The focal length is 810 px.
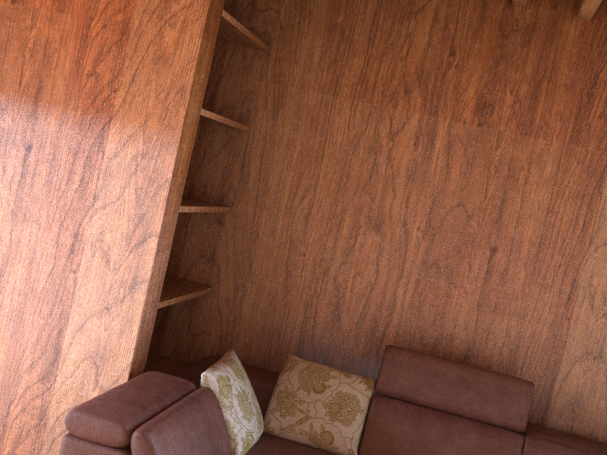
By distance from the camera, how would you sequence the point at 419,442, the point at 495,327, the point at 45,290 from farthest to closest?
the point at 495,327 → the point at 419,442 → the point at 45,290

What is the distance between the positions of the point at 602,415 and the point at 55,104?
2569 mm

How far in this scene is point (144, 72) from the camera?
296 cm

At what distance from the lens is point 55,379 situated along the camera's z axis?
3.05 m

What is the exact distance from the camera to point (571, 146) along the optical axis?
136 inches

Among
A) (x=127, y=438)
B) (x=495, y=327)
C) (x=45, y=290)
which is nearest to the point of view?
(x=127, y=438)

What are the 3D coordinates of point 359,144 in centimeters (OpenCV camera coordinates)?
(25, -37, 365)

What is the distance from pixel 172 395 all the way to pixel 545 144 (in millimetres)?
1892

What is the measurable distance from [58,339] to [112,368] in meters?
0.24

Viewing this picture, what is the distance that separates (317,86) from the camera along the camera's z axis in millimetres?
3682

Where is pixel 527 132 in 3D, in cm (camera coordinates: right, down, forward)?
(97, -41, 350)

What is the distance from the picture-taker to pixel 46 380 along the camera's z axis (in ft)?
10.0

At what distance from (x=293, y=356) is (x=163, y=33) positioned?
145 centimetres

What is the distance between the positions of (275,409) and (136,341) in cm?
70

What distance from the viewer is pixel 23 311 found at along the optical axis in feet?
10.1

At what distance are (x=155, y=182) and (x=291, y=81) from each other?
1.02 m

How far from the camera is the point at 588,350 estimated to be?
11.4ft

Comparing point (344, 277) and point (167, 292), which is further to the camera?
point (344, 277)

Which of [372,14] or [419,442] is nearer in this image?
[419,442]

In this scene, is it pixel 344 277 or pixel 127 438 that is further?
pixel 344 277

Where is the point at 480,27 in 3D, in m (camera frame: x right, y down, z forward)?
(0.78, -0.88, 3.53)

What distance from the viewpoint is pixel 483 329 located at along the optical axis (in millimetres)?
3552

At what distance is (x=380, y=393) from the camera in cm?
341
